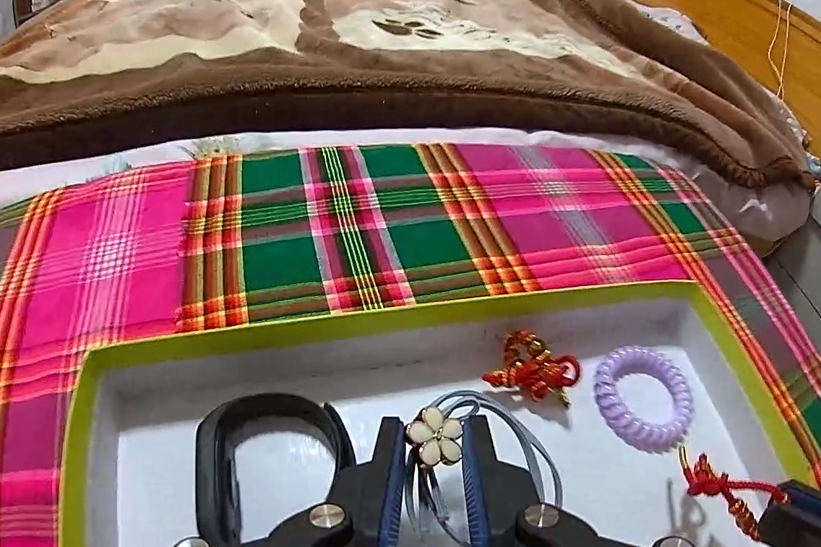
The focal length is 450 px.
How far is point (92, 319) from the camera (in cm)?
16.4
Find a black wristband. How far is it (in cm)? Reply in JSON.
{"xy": [219, 498], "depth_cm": 11.9}
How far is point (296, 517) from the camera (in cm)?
7.9
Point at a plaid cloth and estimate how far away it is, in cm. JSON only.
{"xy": [299, 233], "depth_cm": 21.8}
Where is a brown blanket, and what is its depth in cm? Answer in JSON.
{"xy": [512, 37], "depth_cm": 75.8}
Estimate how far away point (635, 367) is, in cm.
19.6
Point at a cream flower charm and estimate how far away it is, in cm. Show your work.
Location: (431, 432)
Edge pixels: (429, 406), (439, 463)
Size in pixels = √((439 - 429)² + (463 - 406)²) = 58 px
Physical size ≈ 1.6 cm
Depth = focal length × physical size / size in pixels = 450 × 1.6 / 58 = 12.4 cm
